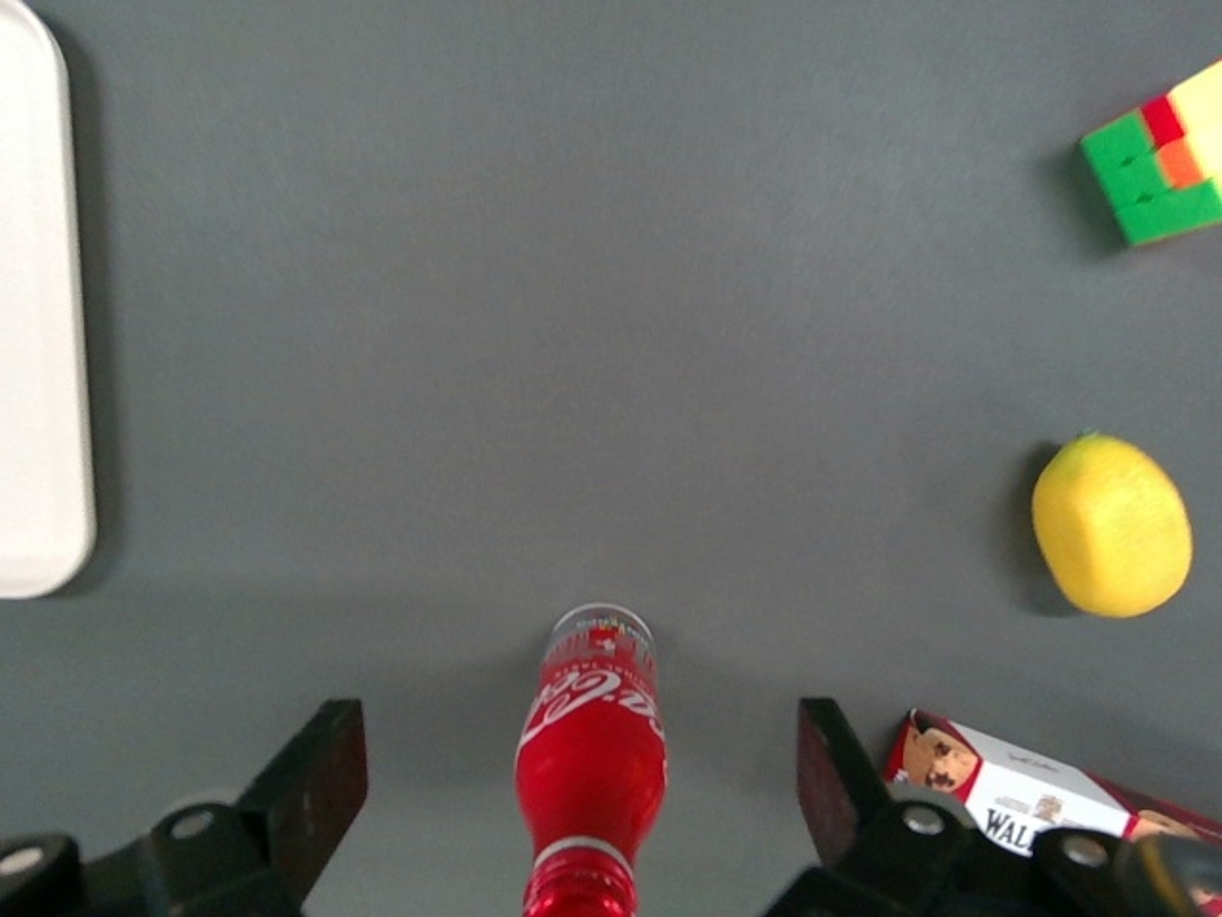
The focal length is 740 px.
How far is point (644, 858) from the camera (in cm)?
36.8
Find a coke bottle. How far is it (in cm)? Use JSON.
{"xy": [590, 755], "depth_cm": 22.5}
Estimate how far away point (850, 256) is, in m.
0.338
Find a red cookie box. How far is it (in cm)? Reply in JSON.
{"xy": [1041, 788], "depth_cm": 32.7}
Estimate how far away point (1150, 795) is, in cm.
36.9
